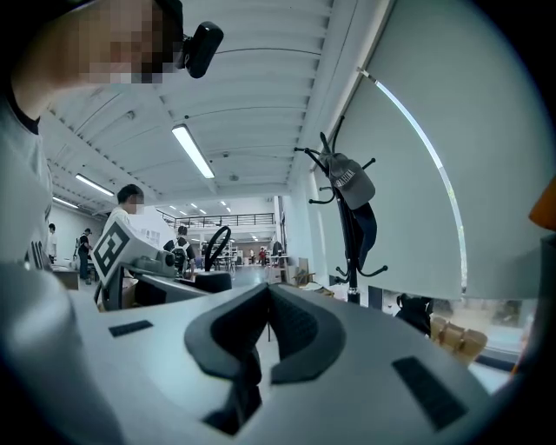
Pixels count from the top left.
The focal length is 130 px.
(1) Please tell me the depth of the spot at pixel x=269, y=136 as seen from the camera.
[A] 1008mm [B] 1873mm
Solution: [B]
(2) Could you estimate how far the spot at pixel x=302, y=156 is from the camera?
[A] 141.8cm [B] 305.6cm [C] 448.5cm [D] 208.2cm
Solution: [D]
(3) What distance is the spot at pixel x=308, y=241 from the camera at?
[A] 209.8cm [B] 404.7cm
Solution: [A]
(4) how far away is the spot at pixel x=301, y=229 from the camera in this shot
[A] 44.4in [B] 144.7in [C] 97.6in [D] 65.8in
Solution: [C]
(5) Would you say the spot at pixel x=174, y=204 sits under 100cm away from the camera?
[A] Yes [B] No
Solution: [B]
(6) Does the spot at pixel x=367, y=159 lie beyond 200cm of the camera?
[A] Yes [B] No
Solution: [B]
